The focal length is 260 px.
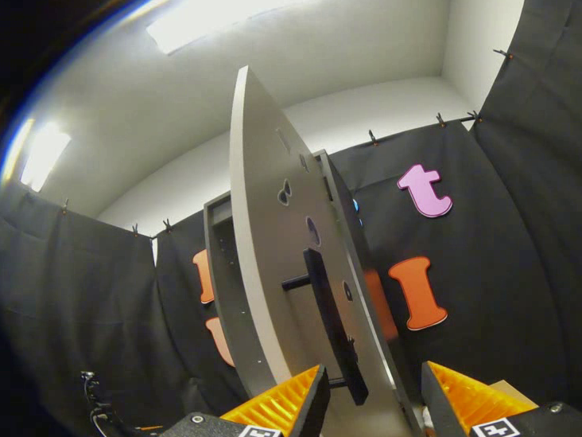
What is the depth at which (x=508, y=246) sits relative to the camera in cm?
66.5

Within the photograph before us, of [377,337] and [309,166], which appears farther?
[309,166]

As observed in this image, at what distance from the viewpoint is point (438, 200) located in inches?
35.01

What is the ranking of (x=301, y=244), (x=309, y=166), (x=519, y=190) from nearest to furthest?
(x=301, y=244) < (x=309, y=166) < (x=519, y=190)

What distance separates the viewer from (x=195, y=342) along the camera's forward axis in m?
1.098

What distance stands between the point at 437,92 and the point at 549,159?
64.06 inches

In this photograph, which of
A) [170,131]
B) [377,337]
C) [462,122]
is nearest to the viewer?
[377,337]

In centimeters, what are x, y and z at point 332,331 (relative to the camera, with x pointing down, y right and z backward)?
(8.2, 2.4, -14.8)

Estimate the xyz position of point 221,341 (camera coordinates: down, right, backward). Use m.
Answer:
(0.609, -0.362, -1.024)

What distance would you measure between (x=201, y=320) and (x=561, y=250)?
1.563 metres

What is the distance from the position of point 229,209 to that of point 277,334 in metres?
0.602

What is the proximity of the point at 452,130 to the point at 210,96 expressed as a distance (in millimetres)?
1918

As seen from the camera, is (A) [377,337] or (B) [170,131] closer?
(A) [377,337]

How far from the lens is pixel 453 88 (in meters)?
1.664

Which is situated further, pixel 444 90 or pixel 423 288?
pixel 444 90

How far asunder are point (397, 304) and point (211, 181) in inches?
74.24

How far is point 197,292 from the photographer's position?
1.192 meters

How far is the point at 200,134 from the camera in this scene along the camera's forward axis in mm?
2377

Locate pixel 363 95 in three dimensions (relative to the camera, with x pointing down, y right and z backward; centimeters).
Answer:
(-125.4, 54.4, -196.5)

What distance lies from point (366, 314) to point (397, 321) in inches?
19.77

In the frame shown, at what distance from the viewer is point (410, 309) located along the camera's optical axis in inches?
31.46

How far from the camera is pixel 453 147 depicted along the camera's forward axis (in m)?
0.948

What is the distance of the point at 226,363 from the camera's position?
98.3 centimetres
